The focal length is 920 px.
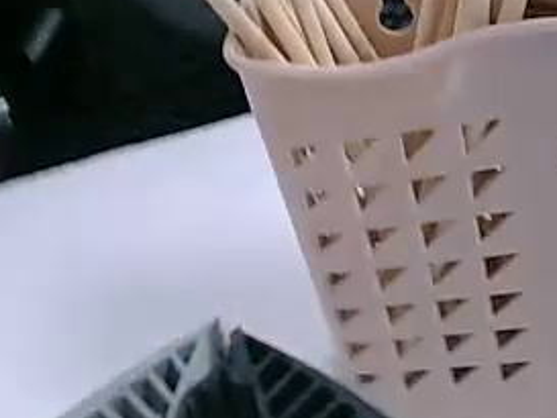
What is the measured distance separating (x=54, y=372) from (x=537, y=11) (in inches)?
10.43

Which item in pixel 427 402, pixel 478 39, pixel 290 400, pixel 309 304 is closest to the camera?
pixel 290 400

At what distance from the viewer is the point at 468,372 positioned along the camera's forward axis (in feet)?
0.921

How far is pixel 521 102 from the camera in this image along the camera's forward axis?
215 millimetres

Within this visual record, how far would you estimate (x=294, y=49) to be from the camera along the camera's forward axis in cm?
24.1

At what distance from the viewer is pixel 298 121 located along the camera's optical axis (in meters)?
0.225

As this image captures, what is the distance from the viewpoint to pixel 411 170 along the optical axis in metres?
0.230

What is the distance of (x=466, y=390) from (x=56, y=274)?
23.7 centimetres

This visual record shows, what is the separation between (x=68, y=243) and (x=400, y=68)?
29.5 cm

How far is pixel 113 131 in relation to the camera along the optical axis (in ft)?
2.776

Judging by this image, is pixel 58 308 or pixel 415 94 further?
pixel 58 308

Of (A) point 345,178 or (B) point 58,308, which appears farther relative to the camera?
(B) point 58,308

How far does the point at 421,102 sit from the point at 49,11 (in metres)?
0.667

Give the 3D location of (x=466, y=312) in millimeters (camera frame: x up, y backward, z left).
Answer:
(-29, -261, -53)

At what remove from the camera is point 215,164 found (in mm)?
489

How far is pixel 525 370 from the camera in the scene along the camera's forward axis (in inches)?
10.84

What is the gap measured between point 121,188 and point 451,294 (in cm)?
27.7

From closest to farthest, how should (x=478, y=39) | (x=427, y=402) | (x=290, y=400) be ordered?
(x=290, y=400) < (x=478, y=39) < (x=427, y=402)

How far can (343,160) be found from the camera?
231mm

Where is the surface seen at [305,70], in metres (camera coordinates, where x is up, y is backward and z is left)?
(0.033, -0.217, -0.006)

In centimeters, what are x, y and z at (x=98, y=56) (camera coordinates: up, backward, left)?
(14.0, -83.5, 16.4)

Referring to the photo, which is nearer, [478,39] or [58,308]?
[478,39]

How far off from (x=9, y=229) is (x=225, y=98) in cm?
36.7
